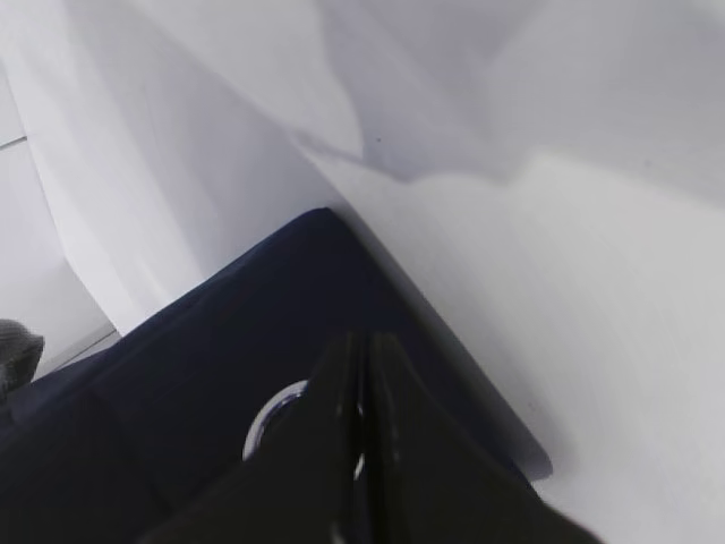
Input: Is the point at (30, 285) located more distant from the camera compared to the point at (616, 337)?
Output: Yes
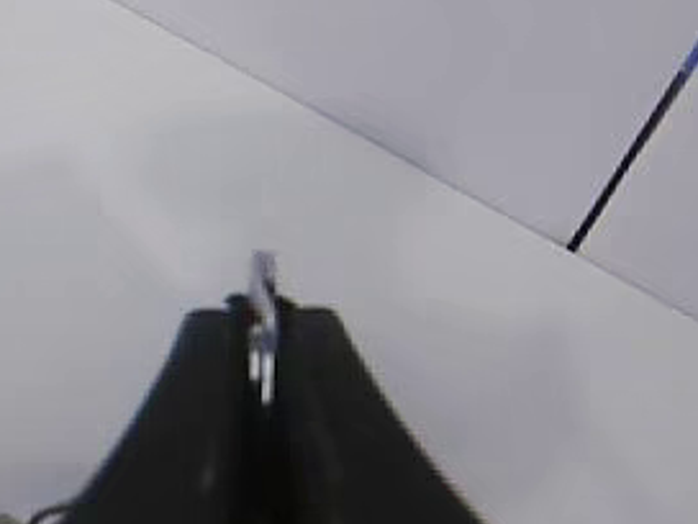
Input: Is the point at (347, 412) located more distant from the camera compared to the point at (57, 494)?
Output: No
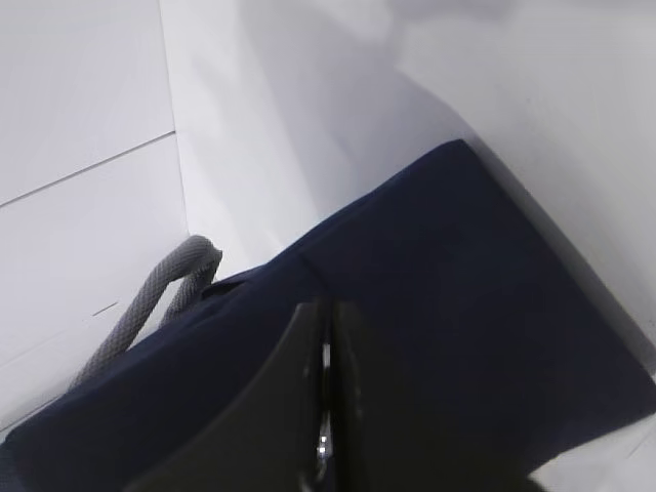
Input: Is the point at (254, 111) located more distant from the camera compared to the point at (533, 54)?
Output: Yes
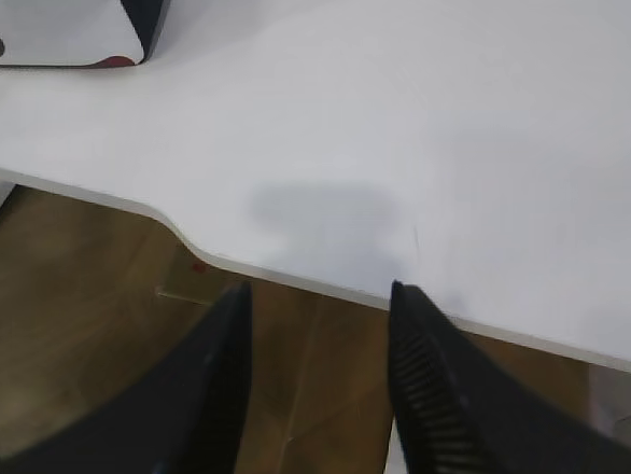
Input: Is the point at (37, 201) located more distant from the camera compared to the point at (508, 156)?
Output: Yes
